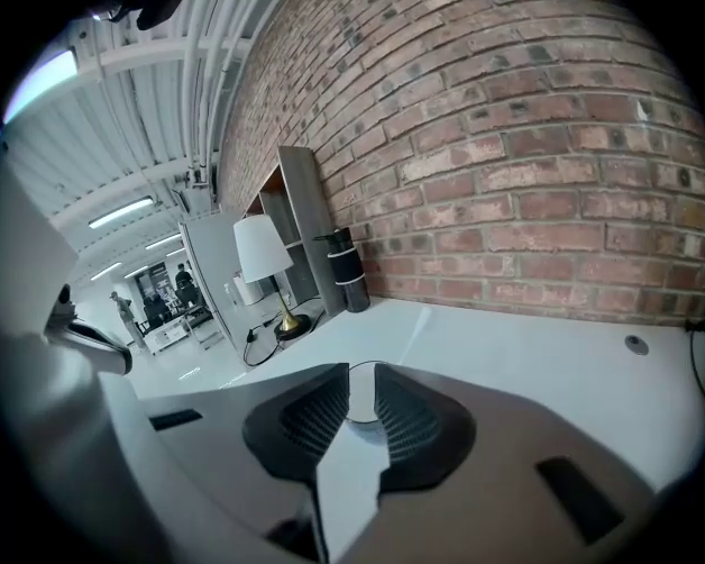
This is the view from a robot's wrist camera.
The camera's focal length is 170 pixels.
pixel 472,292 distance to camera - 34.5cm
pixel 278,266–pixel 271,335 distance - 26.4cm
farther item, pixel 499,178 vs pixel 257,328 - pixel 257,328
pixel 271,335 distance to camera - 55.4cm
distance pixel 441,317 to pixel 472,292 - 9.2cm
